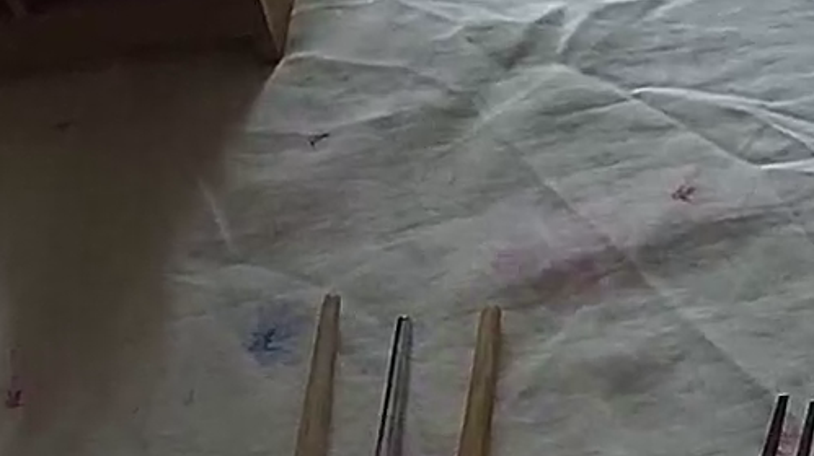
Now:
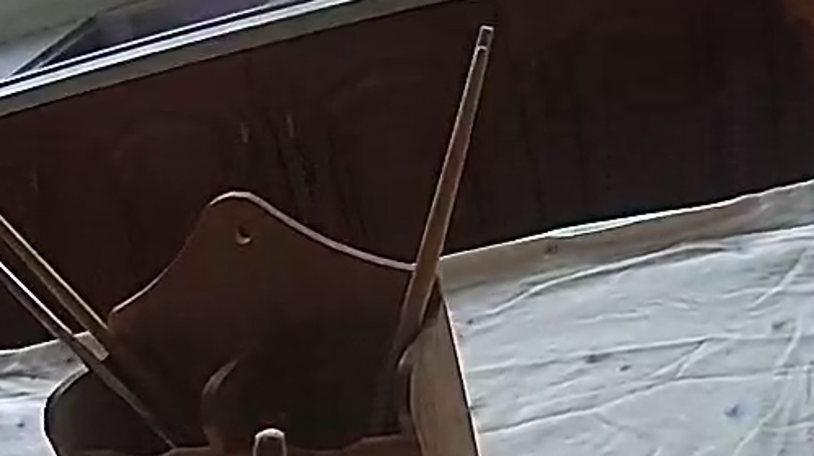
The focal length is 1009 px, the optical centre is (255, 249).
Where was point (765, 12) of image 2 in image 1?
out of view
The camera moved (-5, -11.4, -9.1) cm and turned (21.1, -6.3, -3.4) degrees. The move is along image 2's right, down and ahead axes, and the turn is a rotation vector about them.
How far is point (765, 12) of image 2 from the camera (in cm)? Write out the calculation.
In image 1: out of view, so can't triangulate
Estimated depth ≈ 117.8 cm
